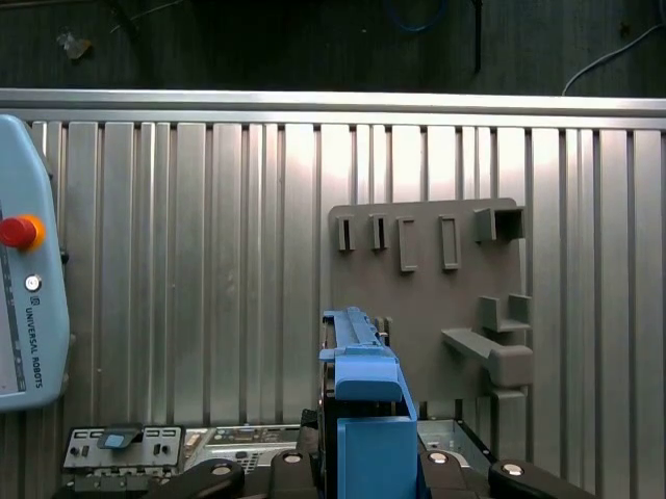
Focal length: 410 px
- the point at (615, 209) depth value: 463 millimetres
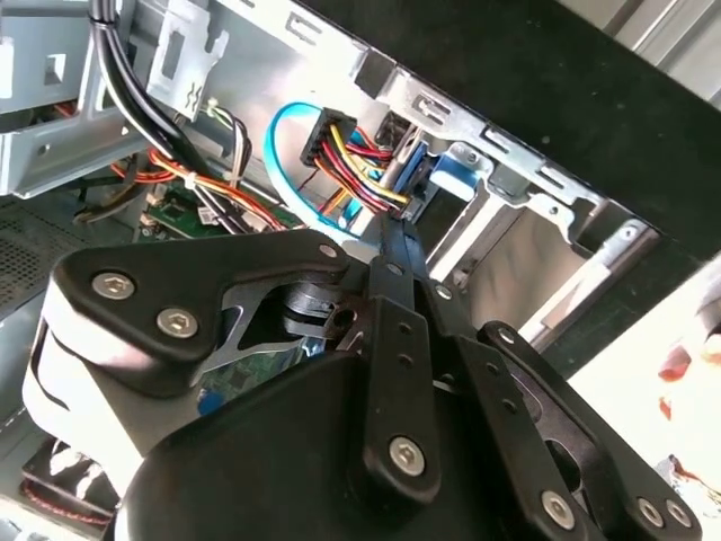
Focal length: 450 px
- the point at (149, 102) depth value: 213 millimetres
